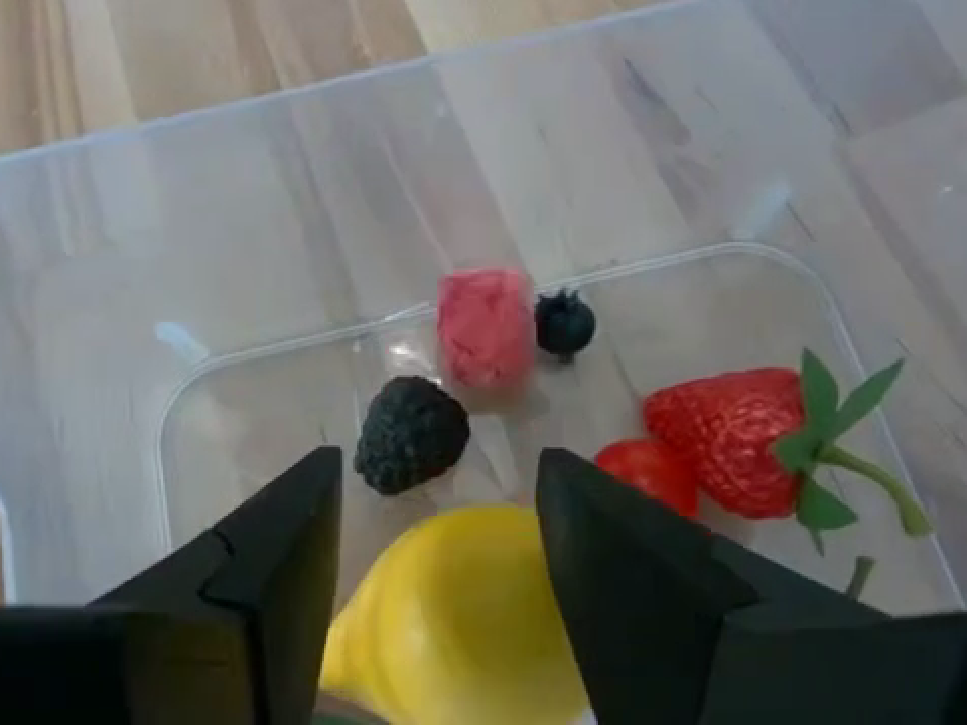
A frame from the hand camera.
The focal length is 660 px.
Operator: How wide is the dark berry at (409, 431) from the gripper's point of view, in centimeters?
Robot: 2.6
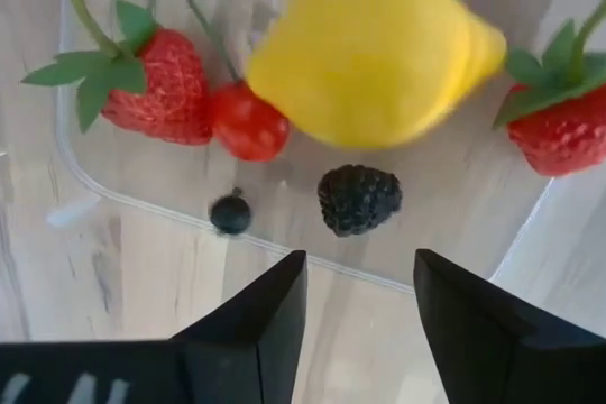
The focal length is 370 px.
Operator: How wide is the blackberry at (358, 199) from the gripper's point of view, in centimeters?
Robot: 2.9
